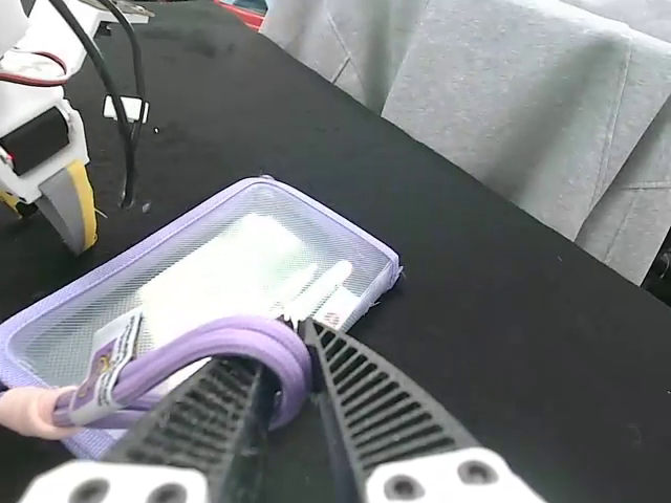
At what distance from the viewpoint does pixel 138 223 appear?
12.04 inches

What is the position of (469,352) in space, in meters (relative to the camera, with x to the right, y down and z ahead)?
(0.080, 0.064, 0.301)

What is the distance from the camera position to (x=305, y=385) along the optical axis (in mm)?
116

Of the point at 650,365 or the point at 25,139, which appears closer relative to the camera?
the point at 25,139

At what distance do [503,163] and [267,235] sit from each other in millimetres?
311

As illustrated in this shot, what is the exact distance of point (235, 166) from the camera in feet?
1.259

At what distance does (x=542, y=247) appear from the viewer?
1.386 feet

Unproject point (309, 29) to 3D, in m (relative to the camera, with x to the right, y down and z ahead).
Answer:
(-0.043, -0.282, 0.601)

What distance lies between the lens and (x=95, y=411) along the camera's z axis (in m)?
0.117

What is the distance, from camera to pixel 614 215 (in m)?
0.507

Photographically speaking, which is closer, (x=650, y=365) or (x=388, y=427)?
(x=388, y=427)

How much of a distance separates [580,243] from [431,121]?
0.214m

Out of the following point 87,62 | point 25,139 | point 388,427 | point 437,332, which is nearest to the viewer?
point 388,427

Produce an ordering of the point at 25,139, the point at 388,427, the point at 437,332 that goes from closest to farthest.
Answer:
1. the point at 388,427
2. the point at 25,139
3. the point at 437,332

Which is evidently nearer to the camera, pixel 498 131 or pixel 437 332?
pixel 437 332

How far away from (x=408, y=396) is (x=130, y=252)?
0.758ft

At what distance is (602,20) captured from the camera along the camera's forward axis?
16.90 inches

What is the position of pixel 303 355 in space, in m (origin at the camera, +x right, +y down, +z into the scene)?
(-0.010, 0.026, 0.118)

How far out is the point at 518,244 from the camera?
41.2 cm

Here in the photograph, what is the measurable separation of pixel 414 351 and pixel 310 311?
68 millimetres

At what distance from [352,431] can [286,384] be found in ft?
0.086

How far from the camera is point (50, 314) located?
23.9 centimetres
